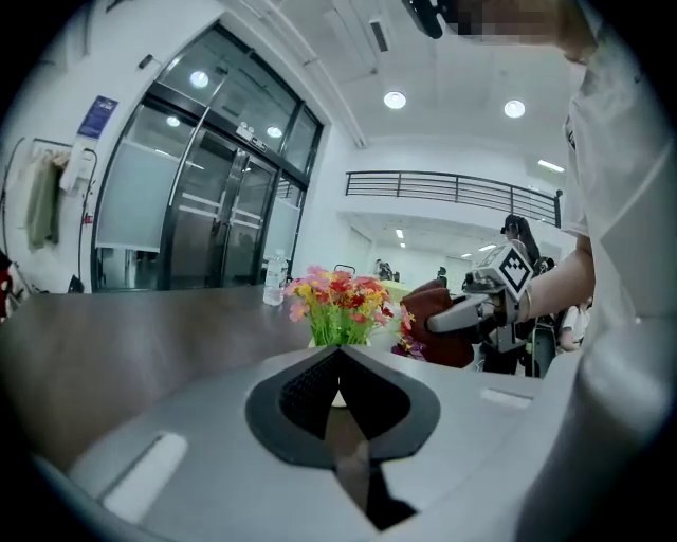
Report the depth value at the spot at pixel <412, 301>. In meters, please.
0.23 m.
What distance separates the spot at pixel <440, 199> from the camera in meters?
3.52 m.
Camera-to-spot at pixel <321, 209> range in meters?
3.86 m.
Depth of the spot at pixel <347, 224> from the viewer in meters?
5.34 m.
The spot at pixel <387, 186> is less than 7 m from camera, true?
Yes.
How far is the spot at pixel <254, 131> from me, looking through this camera in meters?
2.15 m.
How far back from the lens is the spot at pixel <390, 181> in meters?
4.11 m.
distance the spot at pixel <347, 224> and the spot at pixel <440, 199>
In meters, please.
2.96 m.
